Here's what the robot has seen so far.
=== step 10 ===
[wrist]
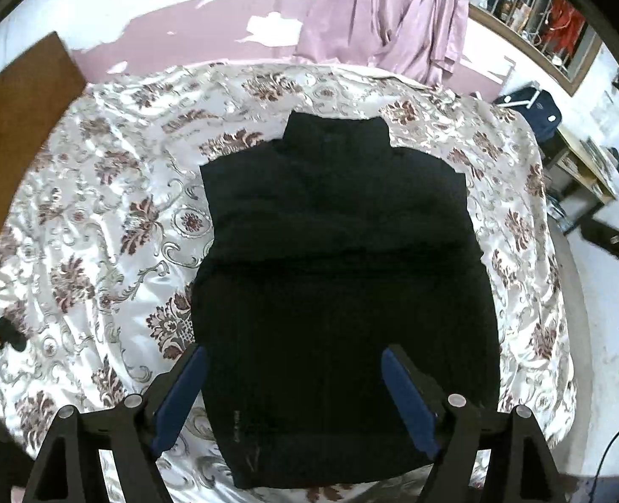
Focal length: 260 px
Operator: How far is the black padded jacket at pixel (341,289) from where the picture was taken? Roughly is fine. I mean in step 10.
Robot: ~40 cm
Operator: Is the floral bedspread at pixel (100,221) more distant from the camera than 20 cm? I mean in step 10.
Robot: yes
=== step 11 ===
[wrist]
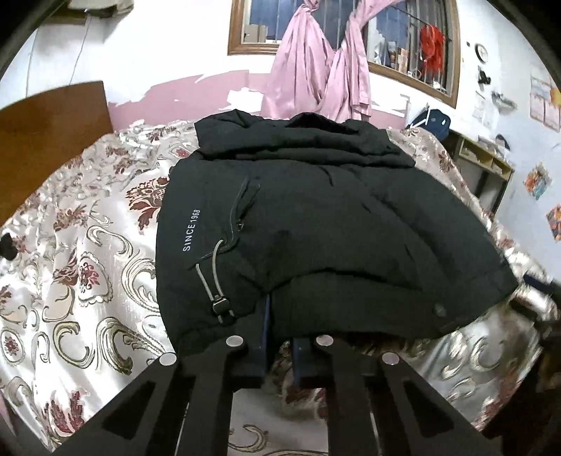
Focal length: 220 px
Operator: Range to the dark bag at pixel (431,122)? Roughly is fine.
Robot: ~102 cm
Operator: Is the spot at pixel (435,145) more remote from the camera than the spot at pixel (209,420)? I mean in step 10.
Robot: yes
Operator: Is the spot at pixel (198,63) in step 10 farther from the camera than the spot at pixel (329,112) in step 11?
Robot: no
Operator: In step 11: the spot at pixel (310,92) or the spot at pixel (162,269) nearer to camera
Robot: the spot at pixel (162,269)
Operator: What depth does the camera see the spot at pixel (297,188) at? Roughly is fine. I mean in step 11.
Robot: ~27 cm
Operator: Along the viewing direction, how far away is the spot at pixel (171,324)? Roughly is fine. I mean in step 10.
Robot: ~36 cm
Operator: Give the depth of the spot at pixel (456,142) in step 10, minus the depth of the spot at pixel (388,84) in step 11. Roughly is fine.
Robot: -24 cm
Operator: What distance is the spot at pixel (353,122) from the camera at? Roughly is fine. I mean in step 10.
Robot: ~54 cm
